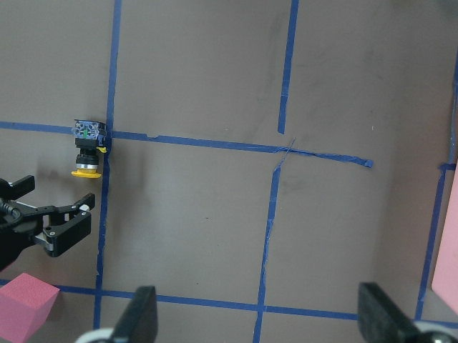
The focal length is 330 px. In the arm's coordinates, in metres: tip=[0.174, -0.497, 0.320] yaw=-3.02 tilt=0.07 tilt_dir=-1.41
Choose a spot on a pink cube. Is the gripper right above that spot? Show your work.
Pink cube: at (27, 298)
Going straight down, the gripper lands at: (241, 204)
Offset right in the picture ≈ -0.293 m
Offset up in the picture ≈ -0.116 m
Picture right, in the arm's axes = (cos(yaw), sin(yaw)) = (cos(-3.02), sin(-3.02)) = (-0.993, -0.121)
Picture up, in the arm's axes = (-sin(yaw), cos(yaw)) = (0.121, -0.993)
Move = offset right · picture right + offset up · picture up = -0.293 · (-0.993, -0.121) + (-0.116) · (0.121, -0.993) = (0.277, 0.151) m
New position = tip + move = (0.174, -0.497) + (0.277, 0.151) = (0.451, -0.346) m
Distance to move = √(0.277² + 0.151²) = 0.315 m
Lined up (within 0.02 m)? 0.315 ≥ 0.02, so no
